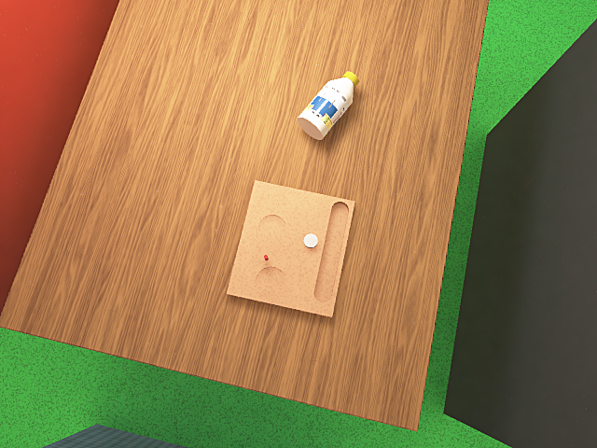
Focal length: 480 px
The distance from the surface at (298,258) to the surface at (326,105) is 27 centimeters.
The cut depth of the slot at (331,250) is 1 centimeter.
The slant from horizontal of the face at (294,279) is 0°.
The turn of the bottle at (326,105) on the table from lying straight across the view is 52°.
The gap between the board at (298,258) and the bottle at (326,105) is 10 centimeters.
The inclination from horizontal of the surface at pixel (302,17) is 0°.
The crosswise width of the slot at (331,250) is 3 centimeters.
